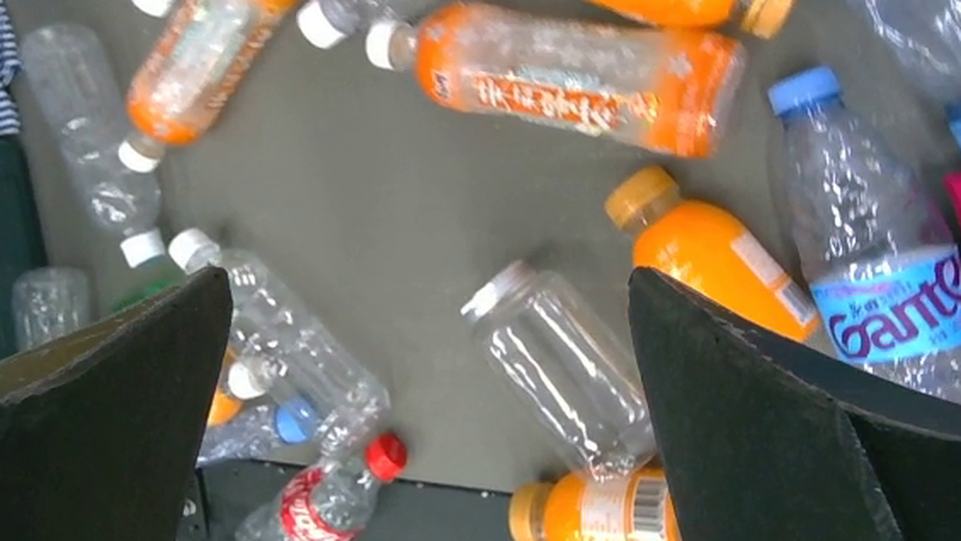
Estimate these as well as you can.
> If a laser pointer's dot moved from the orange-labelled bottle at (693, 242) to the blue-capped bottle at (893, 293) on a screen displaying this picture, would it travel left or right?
right
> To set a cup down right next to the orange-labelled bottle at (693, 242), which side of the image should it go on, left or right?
right
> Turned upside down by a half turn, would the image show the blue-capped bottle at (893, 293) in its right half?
no
